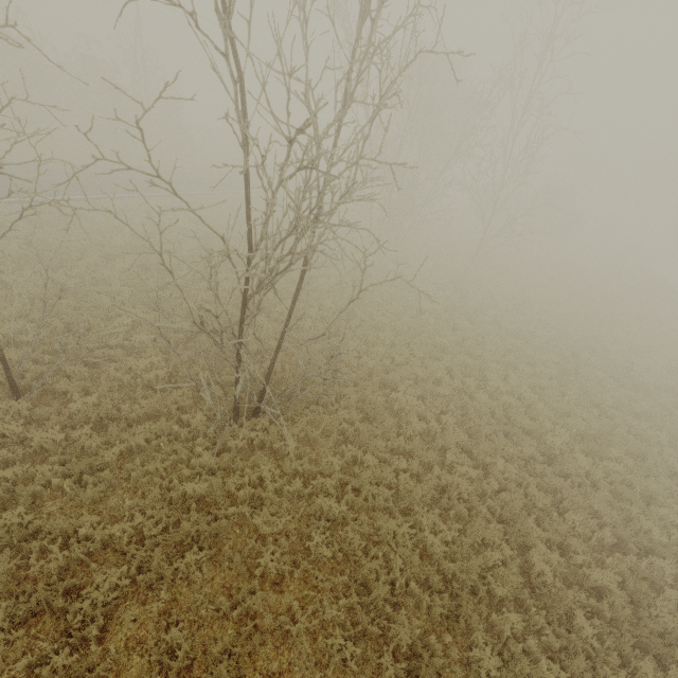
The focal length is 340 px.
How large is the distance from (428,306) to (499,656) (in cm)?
1329

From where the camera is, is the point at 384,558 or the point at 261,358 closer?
the point at 384,558

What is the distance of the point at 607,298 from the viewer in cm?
2564

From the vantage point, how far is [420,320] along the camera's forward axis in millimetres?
15469

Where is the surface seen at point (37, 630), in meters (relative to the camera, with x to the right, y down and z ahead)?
(-4.47, 4.33, 5.03)

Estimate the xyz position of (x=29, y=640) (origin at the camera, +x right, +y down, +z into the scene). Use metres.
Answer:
(-4.51, 4.39, 4.93)

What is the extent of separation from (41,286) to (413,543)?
13.2 meters

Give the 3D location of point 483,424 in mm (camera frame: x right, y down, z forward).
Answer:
(4372, 2579, 10250)

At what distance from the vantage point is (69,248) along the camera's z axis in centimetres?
1392

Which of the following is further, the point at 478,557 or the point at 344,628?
the point at 478,557

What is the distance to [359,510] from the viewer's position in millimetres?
7730

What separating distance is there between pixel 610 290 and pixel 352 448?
3101 centimetres

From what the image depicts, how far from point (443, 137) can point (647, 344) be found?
22445 mm

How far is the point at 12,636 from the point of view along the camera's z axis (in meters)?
4.93

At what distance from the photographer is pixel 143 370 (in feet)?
31.6

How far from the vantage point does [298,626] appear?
17.5 ft

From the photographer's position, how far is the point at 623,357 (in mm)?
17250

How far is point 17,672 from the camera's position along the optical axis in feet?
15.3

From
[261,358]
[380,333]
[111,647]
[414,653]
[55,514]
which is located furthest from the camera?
[380,333]

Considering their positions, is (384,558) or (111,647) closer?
(111,647)

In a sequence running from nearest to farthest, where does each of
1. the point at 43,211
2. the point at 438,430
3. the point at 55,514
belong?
1. the point at 55,514
2. the point at 438,430
3. the point at 43,211
